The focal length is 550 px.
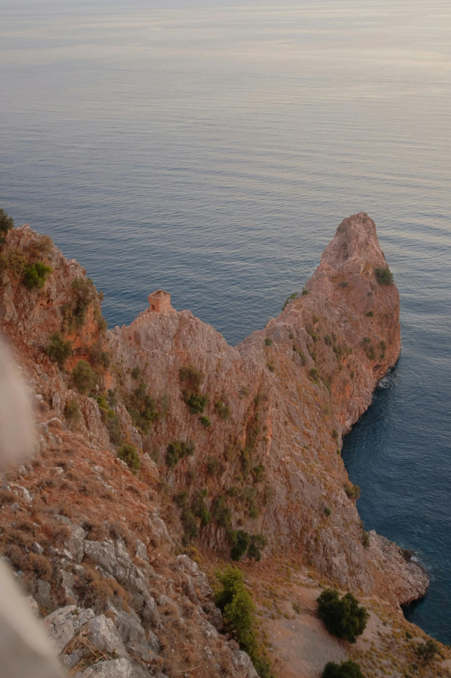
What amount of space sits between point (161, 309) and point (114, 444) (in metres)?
24.7

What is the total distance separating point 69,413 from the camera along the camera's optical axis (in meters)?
40.1

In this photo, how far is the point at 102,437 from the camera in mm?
43311

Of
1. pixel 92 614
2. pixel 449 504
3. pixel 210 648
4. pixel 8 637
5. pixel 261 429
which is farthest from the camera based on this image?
pixel 449 504

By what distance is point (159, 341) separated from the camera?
199ft

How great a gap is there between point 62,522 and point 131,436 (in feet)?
70.3

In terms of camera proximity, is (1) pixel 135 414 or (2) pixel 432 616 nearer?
(1) pixel 135 414

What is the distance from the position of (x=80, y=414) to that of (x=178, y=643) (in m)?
17.9

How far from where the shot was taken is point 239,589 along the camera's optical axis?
4033 centimetres

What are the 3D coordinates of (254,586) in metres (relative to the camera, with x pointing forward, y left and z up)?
(53.79, -2.86, -24.35)

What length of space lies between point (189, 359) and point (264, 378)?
12.5m

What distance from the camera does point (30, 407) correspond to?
3604 cm

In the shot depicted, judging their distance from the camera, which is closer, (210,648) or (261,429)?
(210,648)

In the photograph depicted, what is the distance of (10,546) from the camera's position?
78.2 ft

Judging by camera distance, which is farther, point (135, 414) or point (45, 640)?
point (135, 414)

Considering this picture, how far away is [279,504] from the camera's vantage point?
6465cm

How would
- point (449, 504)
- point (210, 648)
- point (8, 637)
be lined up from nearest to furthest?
point (8, 637) < point (210, 648) < point (449, 504)

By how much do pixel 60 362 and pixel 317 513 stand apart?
1555 inches

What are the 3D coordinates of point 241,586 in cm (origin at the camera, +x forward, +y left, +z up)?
(4095, -117, -1854)

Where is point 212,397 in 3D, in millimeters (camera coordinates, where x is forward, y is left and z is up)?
(60689, 1407, -6530)

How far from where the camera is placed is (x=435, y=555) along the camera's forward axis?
7120 centimetres

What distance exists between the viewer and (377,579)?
67294mm

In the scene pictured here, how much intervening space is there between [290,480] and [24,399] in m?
40.0
